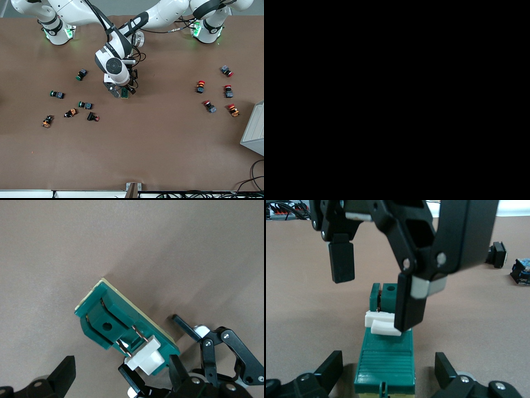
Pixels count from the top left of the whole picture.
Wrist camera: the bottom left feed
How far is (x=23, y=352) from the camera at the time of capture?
19.9 centimetres

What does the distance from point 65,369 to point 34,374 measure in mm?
120

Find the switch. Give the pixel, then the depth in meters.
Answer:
(111, 311), 0.140 meters

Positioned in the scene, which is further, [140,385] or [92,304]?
[140,385]

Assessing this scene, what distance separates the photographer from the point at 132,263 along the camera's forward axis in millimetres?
175

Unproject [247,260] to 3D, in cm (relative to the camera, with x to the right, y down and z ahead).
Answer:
(13.2, -4.6, 18.2)

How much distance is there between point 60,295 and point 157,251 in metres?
0.12

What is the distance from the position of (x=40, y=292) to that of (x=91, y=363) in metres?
0.11

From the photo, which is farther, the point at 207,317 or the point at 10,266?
the point at 207,317

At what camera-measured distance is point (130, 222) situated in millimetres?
162

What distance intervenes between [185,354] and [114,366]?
0.322 ft

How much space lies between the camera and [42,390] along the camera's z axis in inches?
3.78

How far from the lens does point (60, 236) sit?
16.1 cm

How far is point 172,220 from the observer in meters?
0.16

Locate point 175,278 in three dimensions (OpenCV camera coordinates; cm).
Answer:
(4.8, -2.5, 18.3)

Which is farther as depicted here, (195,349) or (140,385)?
(195,349)

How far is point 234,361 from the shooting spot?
22.7 centimetres

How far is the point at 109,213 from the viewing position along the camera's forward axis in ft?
0.52
